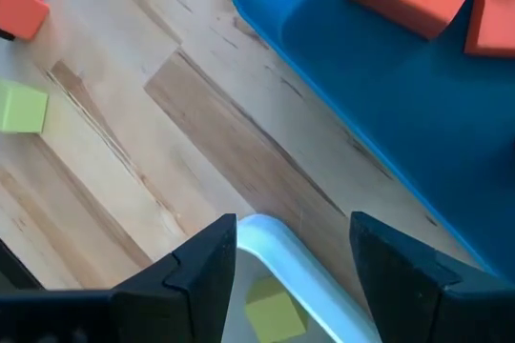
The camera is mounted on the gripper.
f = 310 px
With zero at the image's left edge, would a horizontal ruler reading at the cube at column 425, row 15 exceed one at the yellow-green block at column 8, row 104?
yes
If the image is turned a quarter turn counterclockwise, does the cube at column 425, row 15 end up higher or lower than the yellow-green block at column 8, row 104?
higher
